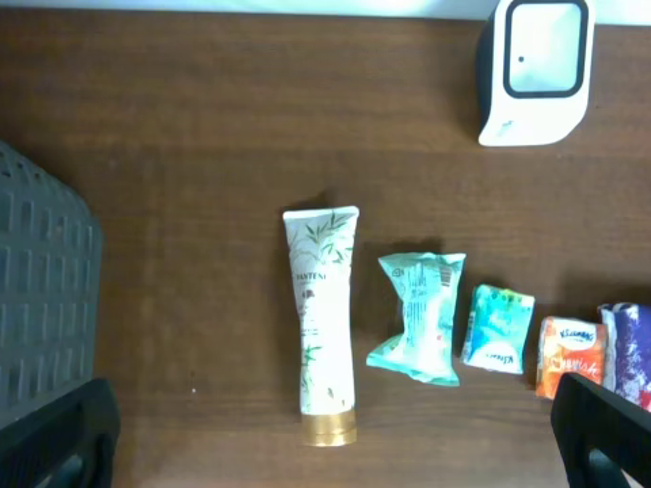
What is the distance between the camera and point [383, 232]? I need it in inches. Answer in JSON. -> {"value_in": 17.5}
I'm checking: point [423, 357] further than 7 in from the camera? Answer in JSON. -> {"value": true}
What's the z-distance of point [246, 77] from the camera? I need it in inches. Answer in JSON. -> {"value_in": 18.4}
